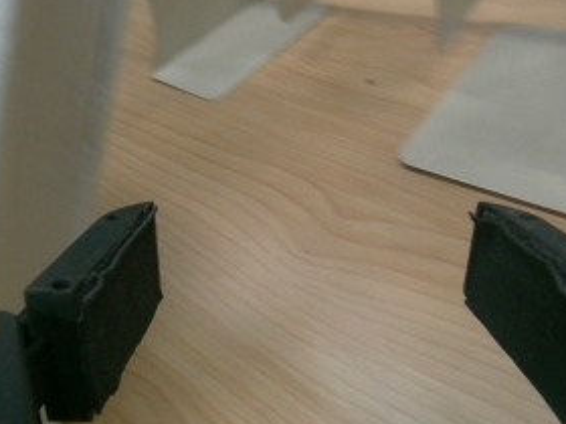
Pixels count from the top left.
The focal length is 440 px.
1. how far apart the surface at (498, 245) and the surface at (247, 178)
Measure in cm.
17.2 cm
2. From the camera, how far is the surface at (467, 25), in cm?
28.1 cm
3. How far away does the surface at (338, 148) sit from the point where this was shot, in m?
0.239 m
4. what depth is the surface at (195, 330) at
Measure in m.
0.190 m
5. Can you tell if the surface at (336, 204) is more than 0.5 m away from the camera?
no
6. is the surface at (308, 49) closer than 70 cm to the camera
yes
